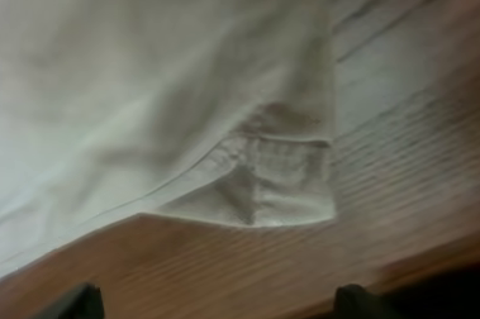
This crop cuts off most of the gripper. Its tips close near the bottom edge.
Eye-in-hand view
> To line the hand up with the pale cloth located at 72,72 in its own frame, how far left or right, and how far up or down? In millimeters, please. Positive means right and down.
(-51, -37)
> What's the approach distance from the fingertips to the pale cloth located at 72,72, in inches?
2.8
